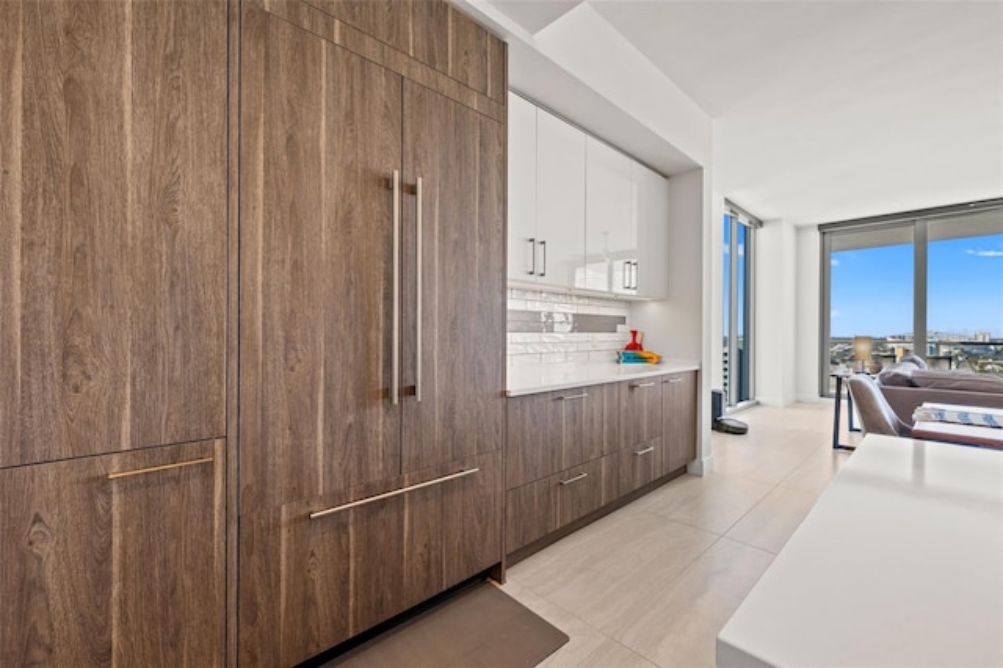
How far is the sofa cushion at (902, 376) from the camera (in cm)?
347.7
